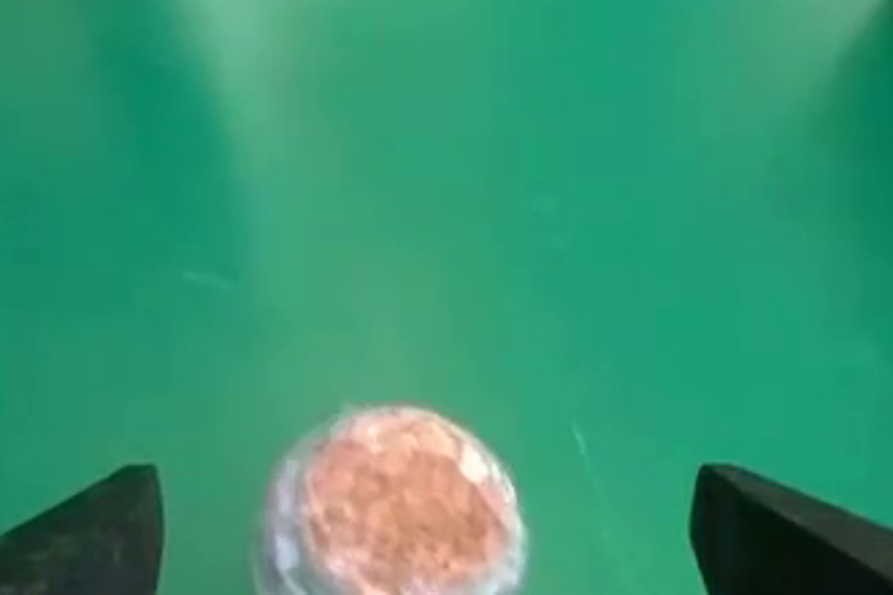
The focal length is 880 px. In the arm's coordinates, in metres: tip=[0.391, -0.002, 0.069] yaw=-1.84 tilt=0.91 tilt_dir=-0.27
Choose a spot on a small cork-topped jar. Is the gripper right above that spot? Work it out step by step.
Small cork-topped jar: pixel (391, 547)
Going straight down, the gripper lands at: (422, 563)
Error right in the image ≈ -0.005 m
Error up in the image ≈ 0.002 m
Image right, in the arm's axes = (cos(yaw), sin(yaw)) = (cos(-1.84), sin(-1.84)) = (-0.266, -0.964)
Image up, in the arm's axes = (-sin(yaw), cos(yaw)) = (0.964, -0.266)
Move = error right · image right + error up · image up = -0.005 · (-0.266, -0.964) + 0.002 · (0.964, -0.266) = (0.003, 0.004) m
New position = tip + move = (0.391, -0.002) + (0.003, 0.004) = (0.394, 0.002) m
Length of the move = √(0.003² + 0.004²) = 0.005 m
Lined up (within 0.02 m)? 0.005 < 0.02, so yes
